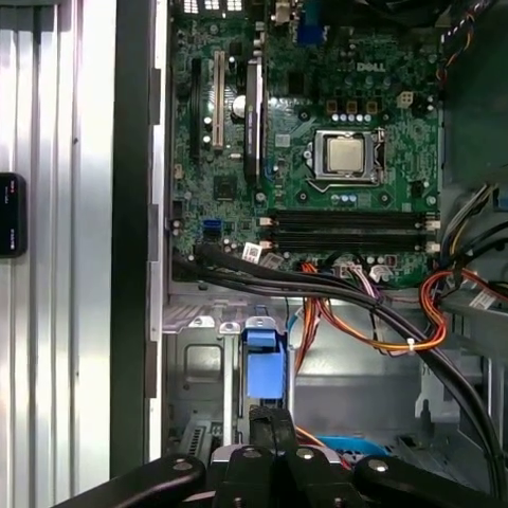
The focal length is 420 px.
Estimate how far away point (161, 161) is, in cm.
23.4
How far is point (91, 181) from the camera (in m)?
0.401
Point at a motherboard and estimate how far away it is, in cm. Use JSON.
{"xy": [307, 121], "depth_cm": 38.2}
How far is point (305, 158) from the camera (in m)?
0.381
